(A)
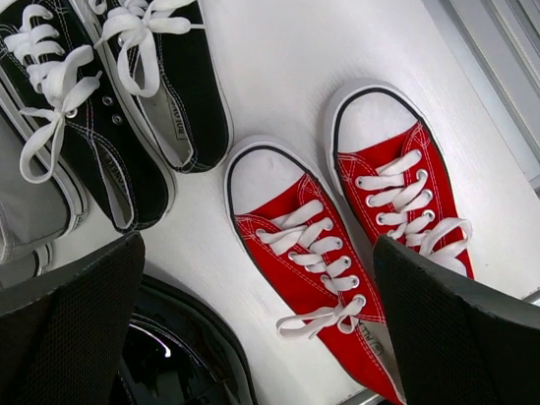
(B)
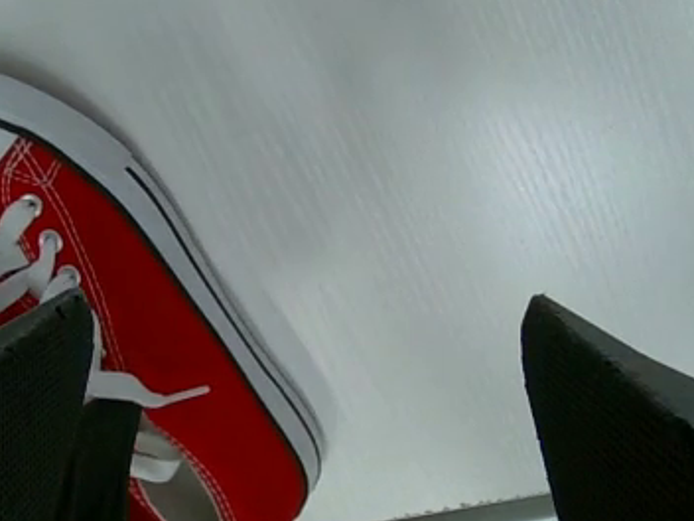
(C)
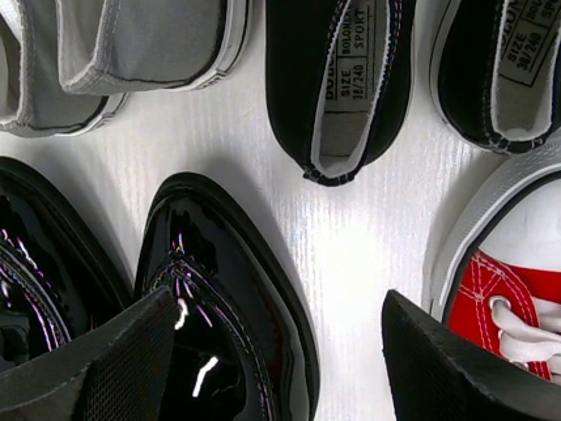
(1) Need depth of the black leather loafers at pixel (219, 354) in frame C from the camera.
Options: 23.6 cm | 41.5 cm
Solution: 23.6 cm
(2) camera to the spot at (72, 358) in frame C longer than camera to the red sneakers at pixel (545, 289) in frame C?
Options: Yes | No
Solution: No
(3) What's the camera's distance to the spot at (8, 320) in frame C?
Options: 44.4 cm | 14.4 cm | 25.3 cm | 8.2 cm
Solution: 25.3 cm
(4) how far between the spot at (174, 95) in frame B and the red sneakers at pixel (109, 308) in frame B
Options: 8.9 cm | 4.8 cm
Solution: 8.9 cm
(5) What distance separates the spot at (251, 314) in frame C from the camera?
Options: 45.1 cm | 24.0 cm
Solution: 24.0 cm
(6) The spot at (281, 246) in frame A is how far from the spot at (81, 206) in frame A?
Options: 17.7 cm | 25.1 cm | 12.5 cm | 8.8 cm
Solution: 17.7 cm
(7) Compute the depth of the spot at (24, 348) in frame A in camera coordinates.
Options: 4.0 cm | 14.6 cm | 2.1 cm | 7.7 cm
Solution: 7.7 cm
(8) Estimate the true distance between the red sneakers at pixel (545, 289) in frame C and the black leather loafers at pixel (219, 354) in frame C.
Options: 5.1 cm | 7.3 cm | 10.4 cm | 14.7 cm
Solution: 14.7 cm
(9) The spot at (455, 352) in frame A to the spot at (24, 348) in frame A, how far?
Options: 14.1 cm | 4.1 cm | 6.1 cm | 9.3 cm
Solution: 9.3 cm
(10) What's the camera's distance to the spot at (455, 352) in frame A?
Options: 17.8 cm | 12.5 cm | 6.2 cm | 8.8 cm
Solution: 8.8 cm
